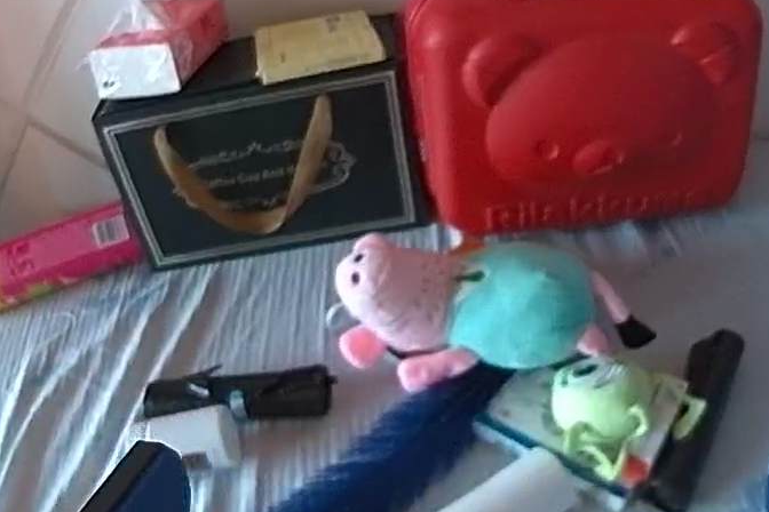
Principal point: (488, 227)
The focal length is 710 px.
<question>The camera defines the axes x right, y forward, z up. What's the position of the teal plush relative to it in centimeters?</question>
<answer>(2.6, 46.5, -4.4)</answer>
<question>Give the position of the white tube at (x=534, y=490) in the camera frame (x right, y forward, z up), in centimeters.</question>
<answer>(3.3, 42.1, -15.5)</answer>
